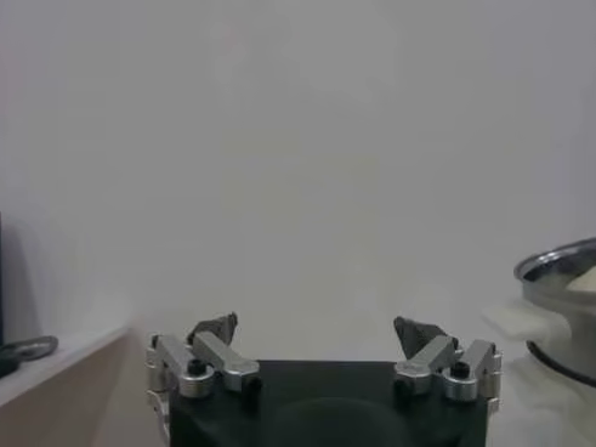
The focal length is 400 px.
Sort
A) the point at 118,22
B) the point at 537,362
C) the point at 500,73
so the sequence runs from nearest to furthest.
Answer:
the point at 537,362, the point at 500,73, the point at 118,22

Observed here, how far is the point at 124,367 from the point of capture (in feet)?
2.352

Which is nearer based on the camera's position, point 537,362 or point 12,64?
point 537,362

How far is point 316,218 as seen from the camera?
671 millimetres

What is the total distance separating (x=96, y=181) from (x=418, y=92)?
22.53 inches

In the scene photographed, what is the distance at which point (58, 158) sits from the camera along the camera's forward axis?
2.341ft

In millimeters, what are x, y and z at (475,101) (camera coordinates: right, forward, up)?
(286, 638, 196)

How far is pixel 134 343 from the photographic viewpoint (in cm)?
71.3

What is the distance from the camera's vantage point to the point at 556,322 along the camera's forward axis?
30.2 cm

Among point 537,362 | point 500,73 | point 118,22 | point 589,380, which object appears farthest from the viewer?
point 118,22

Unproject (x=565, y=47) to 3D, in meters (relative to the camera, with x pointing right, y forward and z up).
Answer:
(0.422, 0.621, 0.277)

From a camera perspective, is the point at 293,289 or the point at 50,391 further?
the point at 50,391

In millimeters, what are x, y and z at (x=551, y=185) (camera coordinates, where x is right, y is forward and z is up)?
(407, 633, 61)

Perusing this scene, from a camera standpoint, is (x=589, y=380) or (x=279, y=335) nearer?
(x=589, y=380)

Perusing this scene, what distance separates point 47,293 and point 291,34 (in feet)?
2.066

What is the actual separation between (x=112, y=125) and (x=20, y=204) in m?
0.228

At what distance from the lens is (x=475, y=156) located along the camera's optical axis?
0.642 meters

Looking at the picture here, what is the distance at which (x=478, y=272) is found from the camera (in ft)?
2.132

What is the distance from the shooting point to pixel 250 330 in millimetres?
690

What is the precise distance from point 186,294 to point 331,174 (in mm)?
326

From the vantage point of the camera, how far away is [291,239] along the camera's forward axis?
67.6 centimetres

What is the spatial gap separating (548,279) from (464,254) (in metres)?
0.239

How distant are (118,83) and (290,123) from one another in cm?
31.2
